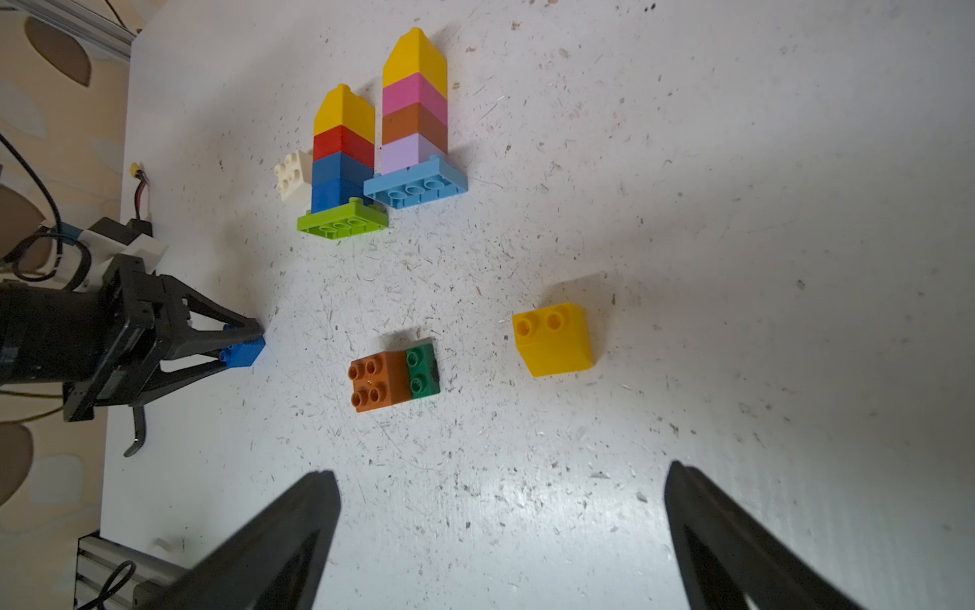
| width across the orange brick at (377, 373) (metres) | 0.04 |
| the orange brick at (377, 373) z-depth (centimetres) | 22 |
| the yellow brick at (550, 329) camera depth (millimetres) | 168 |
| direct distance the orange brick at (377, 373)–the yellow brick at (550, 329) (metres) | 0.12 |
